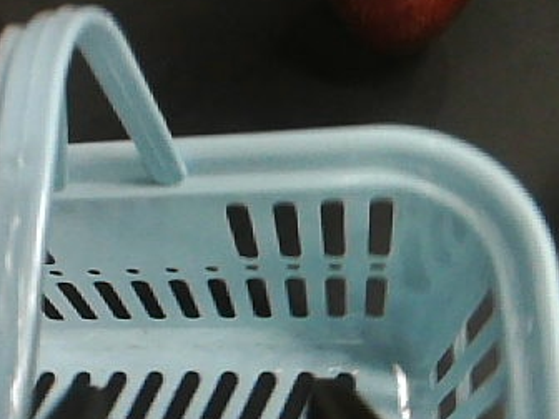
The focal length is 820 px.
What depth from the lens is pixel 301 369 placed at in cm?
38.2

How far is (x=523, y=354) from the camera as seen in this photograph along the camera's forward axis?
24.5cm

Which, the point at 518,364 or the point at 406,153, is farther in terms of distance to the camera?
the point at 406,153

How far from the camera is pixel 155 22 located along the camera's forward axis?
0.480 metres

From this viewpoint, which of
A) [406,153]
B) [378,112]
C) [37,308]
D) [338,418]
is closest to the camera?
[338,418]

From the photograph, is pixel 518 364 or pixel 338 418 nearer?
pixel 338 418

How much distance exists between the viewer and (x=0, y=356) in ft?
0.479

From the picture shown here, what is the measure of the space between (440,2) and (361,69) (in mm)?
69

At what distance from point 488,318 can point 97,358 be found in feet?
0.677

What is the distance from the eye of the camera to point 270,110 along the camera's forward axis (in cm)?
45.0

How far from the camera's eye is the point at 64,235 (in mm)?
305

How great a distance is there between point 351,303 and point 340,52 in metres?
0.167

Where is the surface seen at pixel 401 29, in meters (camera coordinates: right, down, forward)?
(0.058, -0.086, 0.401)

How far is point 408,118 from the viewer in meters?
0.441

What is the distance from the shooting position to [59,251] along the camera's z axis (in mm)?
319

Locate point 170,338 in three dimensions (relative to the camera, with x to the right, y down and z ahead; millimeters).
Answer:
(-53, 63, 392)

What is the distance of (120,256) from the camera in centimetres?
32.2

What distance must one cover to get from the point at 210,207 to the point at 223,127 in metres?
0.172

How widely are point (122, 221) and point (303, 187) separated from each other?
71mm

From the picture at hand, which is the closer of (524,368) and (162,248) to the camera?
(524,368)

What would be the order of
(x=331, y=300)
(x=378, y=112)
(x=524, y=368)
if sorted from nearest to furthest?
(x=524, y=368) → (x=331, y=300) → (x=378, y=112)

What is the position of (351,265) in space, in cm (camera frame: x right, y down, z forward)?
(2.8, 2.2, 31.9)

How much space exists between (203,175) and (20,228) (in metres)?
0.121
